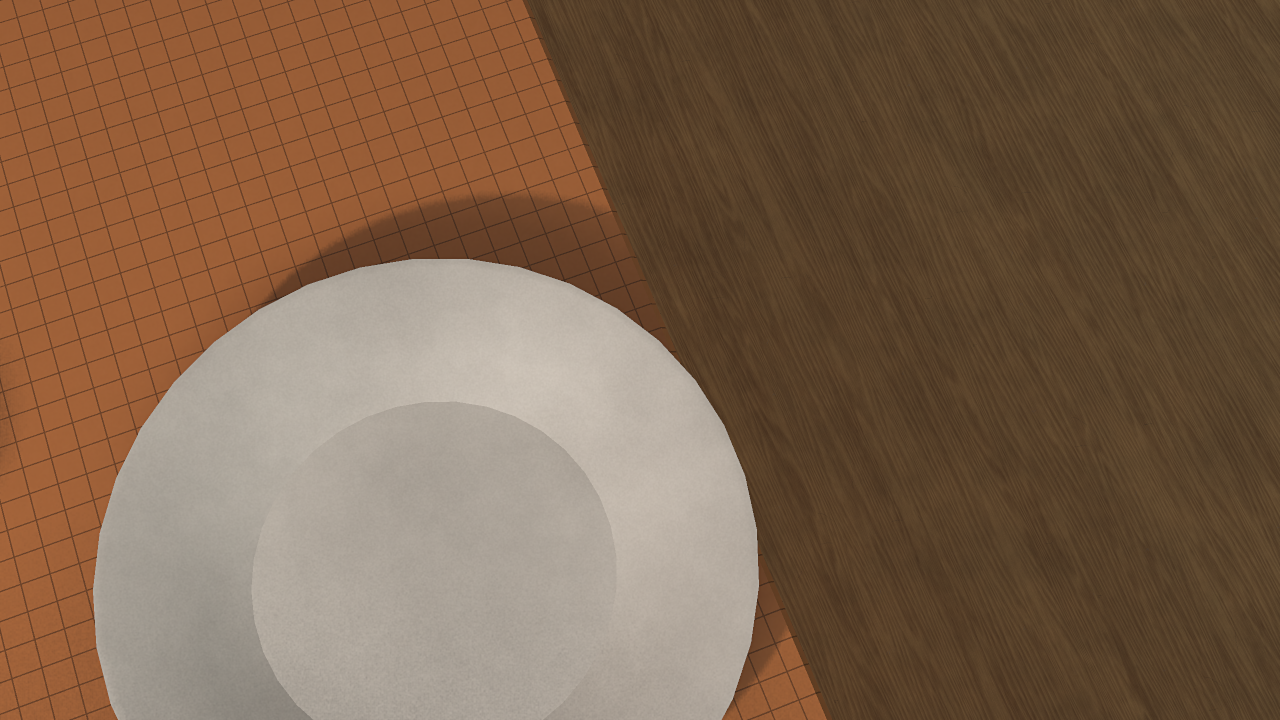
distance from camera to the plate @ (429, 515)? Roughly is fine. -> Approximately 491 mm.
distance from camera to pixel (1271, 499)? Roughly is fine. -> Approximately 1150 mm.
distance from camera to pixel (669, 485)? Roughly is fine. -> Approximately 486 mm.
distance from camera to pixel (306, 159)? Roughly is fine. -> Approximately 540 mm.
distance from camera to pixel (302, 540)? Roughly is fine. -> Approximately 487 mm.
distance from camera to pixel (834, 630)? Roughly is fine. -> Approximately 1110 mm.
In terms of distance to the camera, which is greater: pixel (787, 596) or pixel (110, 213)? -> pixel (787, 596)
